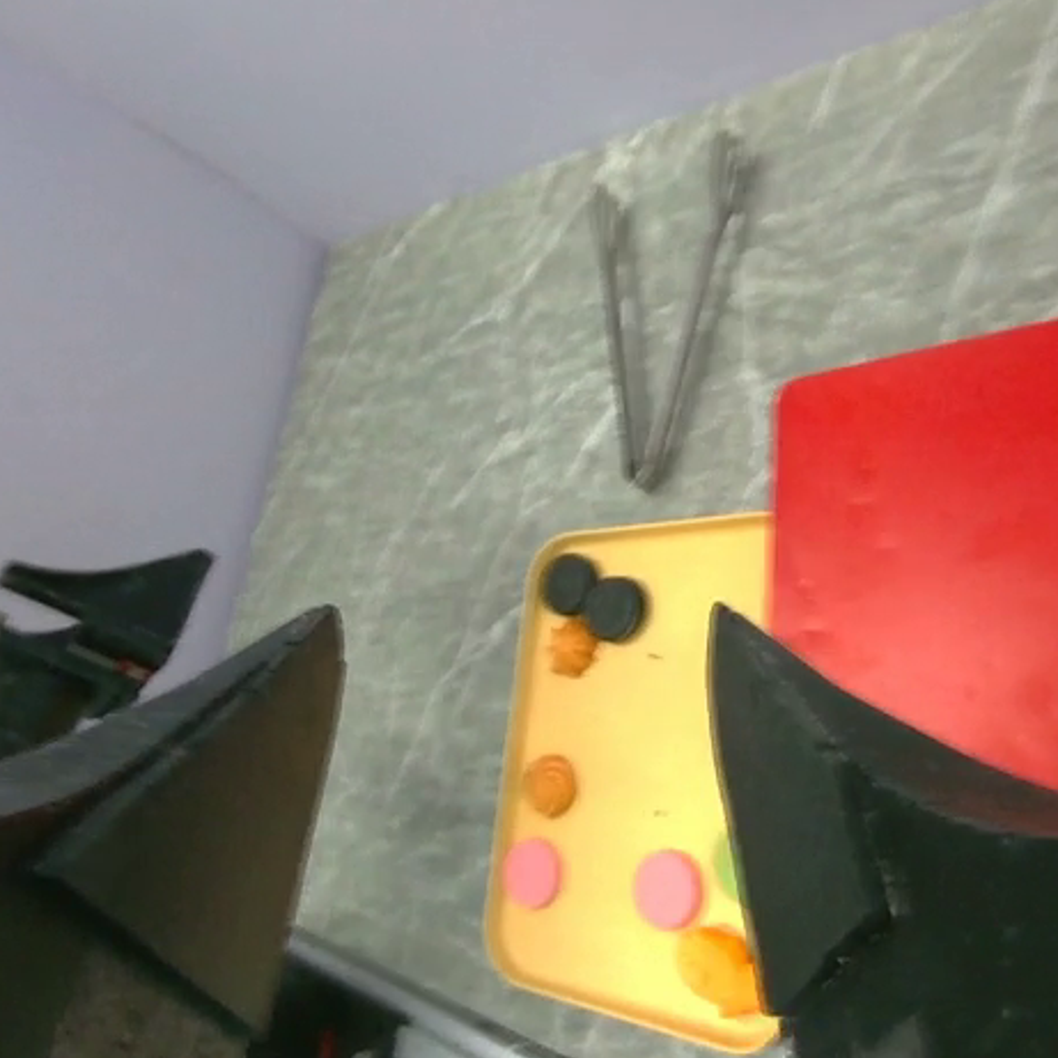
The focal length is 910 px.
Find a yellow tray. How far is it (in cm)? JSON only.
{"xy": [629, 719], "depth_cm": 59.5}
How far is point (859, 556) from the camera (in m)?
0.46
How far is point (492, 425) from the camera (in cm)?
77.8
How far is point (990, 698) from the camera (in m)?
0.40
